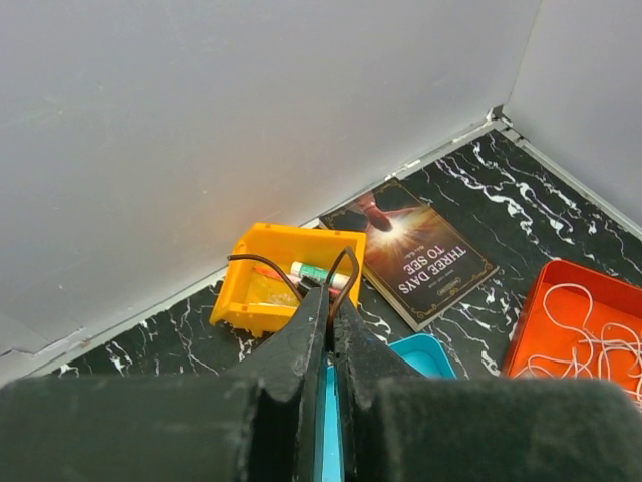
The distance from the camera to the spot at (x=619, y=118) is 22.6 in.
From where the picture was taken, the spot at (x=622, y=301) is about 19.6 in away.
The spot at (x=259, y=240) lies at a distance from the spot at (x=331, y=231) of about 3.9 in.
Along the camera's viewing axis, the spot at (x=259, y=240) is 22.2 in out.
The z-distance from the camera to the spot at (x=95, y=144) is 16.3 in.
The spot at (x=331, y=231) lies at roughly 20.9 in from the camera.
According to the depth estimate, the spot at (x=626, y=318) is 20.0 in from the camera.
